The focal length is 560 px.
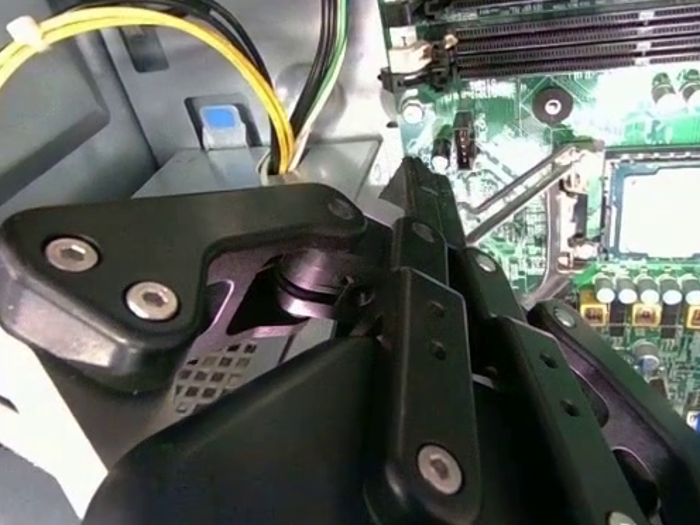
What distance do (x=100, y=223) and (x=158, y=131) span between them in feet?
0.51

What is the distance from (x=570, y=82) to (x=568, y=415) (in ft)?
0.38

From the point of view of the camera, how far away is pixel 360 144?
0.656 feet

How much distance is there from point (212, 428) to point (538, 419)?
46 mm

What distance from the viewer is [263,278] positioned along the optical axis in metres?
0.11

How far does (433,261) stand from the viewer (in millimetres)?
113

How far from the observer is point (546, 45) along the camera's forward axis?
0.495 ft

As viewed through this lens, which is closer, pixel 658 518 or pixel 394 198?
pixel 658 518

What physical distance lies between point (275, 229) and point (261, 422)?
3.9 cm

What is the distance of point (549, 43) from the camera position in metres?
0.15

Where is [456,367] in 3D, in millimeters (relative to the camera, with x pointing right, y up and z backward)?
(16, -15, -81)

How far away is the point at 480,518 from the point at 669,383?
0.20 meters

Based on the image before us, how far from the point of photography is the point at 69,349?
0.07 meters

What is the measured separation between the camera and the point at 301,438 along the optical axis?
0.07 meters

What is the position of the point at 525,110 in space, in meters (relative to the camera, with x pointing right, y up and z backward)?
(0.055, 0.047, -0.170)

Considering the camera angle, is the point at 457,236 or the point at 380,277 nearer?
the point at 380,277

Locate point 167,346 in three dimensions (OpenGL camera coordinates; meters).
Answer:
(-0.022, -0.010, -0.070)

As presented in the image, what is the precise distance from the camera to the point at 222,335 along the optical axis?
10.1cm

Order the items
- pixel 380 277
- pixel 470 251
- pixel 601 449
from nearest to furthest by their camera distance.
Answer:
pixel 601 449 < pixel 380 277 < pixel 470 251

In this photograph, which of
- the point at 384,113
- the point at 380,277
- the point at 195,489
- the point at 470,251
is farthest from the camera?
the point at 384,113

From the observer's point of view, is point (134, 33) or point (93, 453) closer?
point (93, 453)

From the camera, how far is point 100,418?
0.222 feet

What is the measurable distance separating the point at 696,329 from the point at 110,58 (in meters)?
0.24
